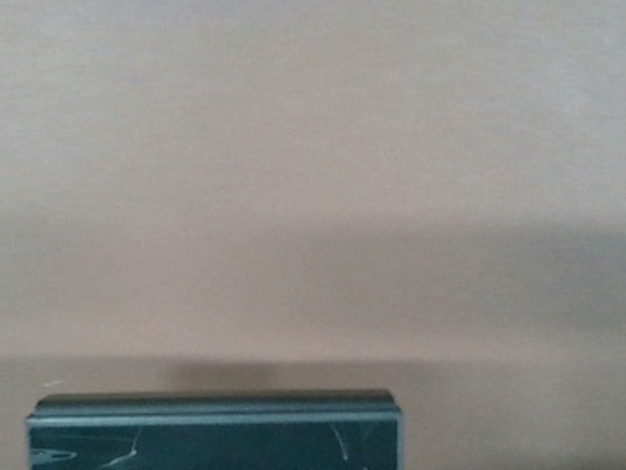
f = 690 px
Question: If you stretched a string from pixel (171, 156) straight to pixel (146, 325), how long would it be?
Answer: 4.8 cm

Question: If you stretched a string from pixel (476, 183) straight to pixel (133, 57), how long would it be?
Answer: 9.8 cm

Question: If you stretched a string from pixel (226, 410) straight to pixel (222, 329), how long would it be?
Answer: 7.0 cm

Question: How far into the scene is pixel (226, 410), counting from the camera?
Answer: 12.6 cm

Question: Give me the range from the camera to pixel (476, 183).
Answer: 19.5 cm

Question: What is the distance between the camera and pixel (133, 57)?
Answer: 18.4 cm

